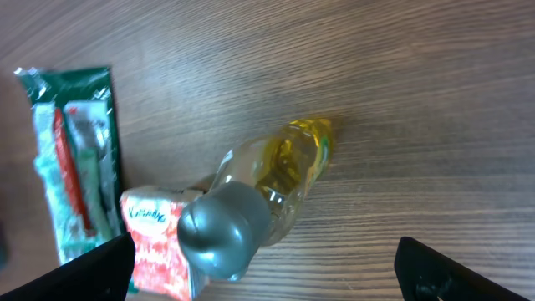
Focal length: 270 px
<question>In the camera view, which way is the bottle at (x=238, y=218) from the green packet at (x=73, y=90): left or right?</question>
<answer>right</answer>
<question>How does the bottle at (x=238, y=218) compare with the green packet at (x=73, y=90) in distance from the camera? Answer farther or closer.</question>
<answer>closer</answer>
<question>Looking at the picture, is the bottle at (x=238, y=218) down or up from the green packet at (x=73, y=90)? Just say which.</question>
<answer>down</answer>
